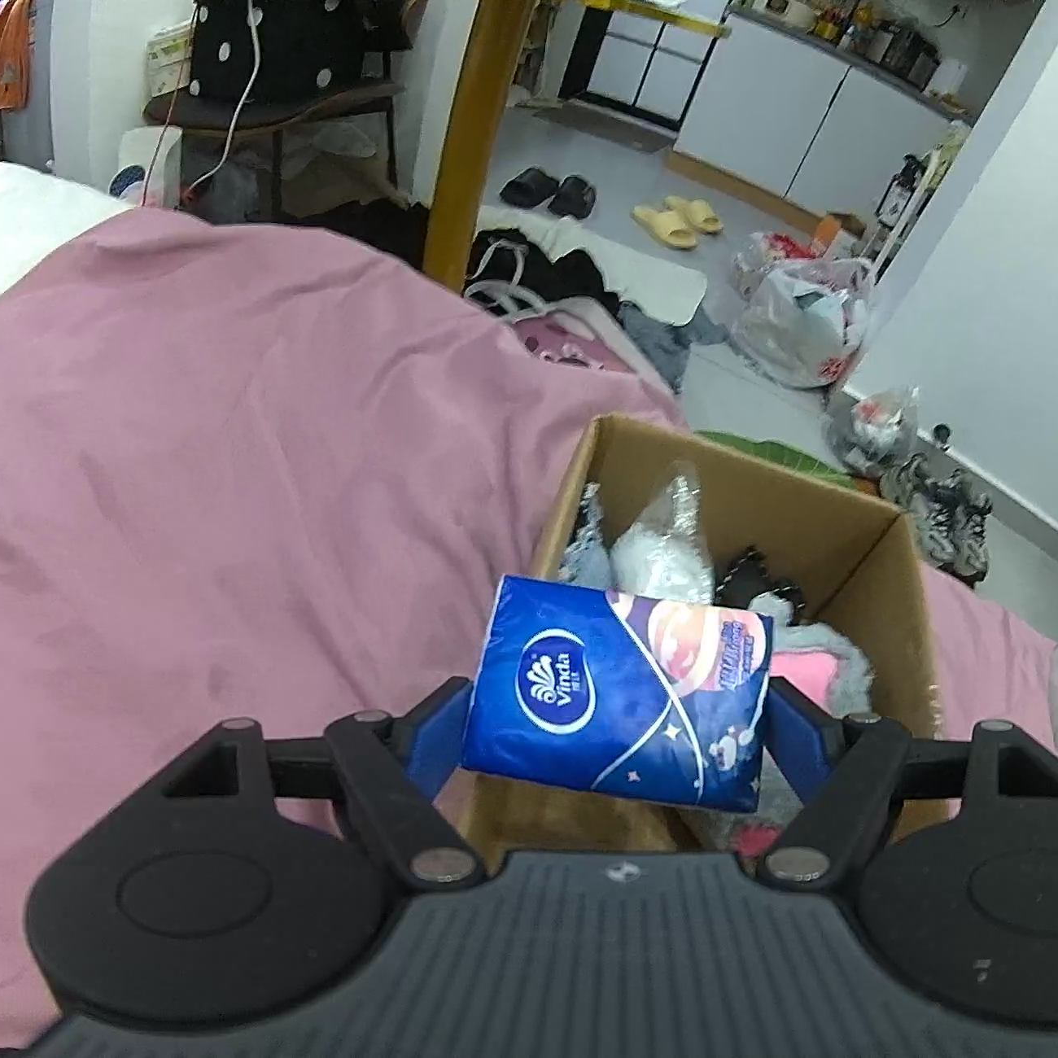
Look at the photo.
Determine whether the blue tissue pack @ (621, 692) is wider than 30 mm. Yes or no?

Yes.

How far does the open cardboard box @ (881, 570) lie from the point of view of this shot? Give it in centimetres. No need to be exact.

It's 27 cm away.

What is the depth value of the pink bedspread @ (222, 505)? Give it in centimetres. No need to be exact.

Roughly 26 cm.

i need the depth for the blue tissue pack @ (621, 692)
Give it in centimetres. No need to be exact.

The camera is 13 cm from the blue tissue pack @ (621, 692).

